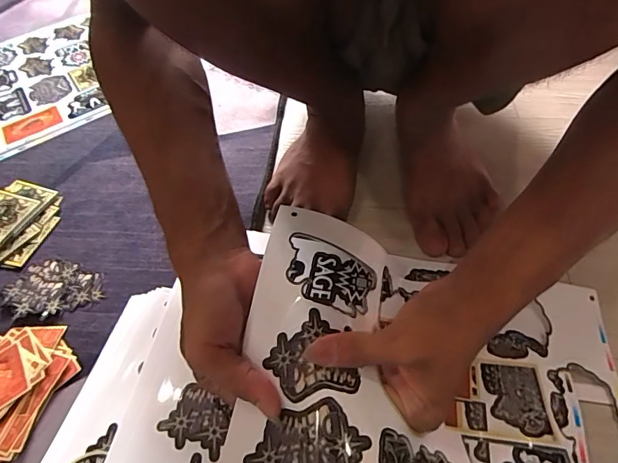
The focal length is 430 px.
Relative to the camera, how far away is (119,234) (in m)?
0.479

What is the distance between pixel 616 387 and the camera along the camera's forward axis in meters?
0.347

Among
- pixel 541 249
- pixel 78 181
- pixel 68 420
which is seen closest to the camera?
pixel 541 249

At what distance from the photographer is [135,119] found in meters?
0.342

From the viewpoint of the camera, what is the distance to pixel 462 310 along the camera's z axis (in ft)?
0.906

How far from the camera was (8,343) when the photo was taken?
405 millimetres

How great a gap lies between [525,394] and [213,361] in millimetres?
234

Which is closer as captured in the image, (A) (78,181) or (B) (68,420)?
(B) (68,420)

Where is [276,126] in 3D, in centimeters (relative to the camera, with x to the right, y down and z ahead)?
(-4.2, -14.0, 56.2)

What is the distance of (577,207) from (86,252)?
0.456 metres

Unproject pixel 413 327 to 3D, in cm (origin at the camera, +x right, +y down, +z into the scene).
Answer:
(6.5, 5.9, 27.3)

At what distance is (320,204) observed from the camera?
453 millimetres

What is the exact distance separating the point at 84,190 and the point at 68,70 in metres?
0.287

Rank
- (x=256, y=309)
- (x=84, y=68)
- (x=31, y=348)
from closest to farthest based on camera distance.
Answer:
(x=256, y=309) → (x=31, y=348) → (x=84, y=68)

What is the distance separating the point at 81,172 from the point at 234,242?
1.054 ft

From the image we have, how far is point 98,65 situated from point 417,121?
31.2 cm

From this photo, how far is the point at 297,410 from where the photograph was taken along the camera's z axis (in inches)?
10.97

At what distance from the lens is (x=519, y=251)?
284 millimetres

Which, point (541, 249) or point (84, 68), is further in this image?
point (84, 68)

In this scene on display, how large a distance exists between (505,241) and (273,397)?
185 mm

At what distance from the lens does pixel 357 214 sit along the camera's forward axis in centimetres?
47.2

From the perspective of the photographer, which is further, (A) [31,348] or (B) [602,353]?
(A) [31,348]

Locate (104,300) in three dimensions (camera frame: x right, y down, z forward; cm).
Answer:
(-20.1, 6.6, 43.5)
